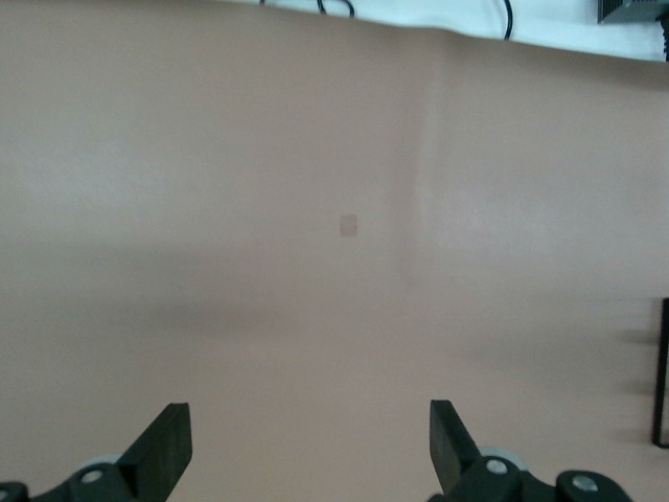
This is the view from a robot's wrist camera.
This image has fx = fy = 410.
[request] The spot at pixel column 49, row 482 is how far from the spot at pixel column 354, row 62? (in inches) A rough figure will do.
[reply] 29 inches.
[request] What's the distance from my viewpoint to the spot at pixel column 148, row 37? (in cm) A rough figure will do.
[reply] 54 centimetres.
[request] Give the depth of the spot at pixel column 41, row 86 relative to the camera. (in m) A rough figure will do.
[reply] 0.54 metres.
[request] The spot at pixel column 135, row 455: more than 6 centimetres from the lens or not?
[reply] Yes.
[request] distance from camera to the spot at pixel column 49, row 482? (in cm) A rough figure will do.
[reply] 58 centimetres.
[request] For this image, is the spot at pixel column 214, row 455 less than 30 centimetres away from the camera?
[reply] No.
